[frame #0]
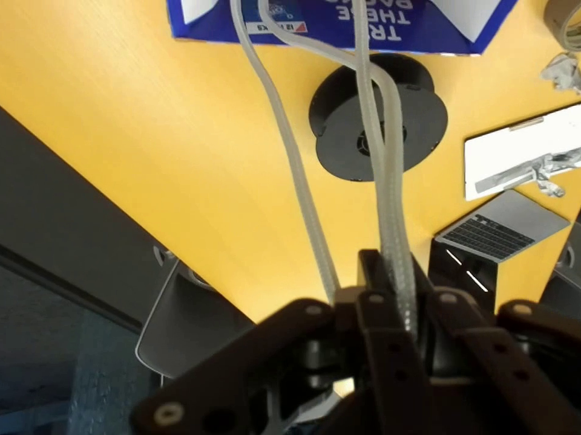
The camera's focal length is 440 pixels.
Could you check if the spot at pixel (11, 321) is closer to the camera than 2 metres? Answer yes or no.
No
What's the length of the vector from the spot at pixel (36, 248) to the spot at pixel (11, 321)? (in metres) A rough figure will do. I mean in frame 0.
roughly 0.7 metres
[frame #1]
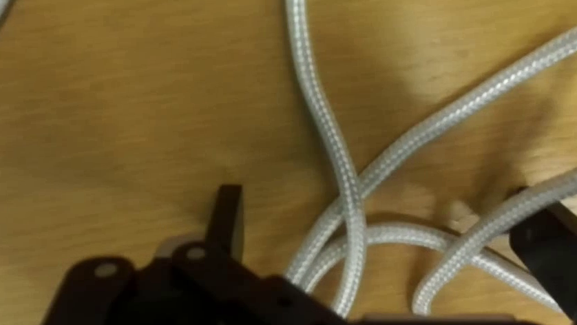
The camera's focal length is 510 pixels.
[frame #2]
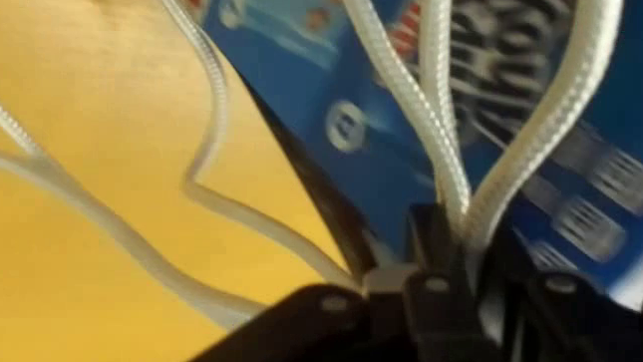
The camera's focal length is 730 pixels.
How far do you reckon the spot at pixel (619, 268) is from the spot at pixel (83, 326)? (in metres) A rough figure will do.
I'd say 0.3 metres.
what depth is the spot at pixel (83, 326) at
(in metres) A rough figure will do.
That's 0.4 metres.
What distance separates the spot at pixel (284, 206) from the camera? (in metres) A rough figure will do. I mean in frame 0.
Roughly 0.9 metres.
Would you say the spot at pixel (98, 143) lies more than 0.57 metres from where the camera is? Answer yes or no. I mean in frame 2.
No
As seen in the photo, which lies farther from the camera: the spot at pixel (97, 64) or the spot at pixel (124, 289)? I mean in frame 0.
The spot at pixel (124, 289) is farther.
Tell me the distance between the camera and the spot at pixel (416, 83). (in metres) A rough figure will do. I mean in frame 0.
About 0.6 metres from the camera.
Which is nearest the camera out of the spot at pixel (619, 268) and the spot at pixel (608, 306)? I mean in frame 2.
The spot at pixel (608, 306), it seems.
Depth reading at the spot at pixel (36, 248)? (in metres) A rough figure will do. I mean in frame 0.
It's roughly 2.4 metres from the lens.
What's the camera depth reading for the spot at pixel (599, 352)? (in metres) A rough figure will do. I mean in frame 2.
About 0.1 metres from the camera.
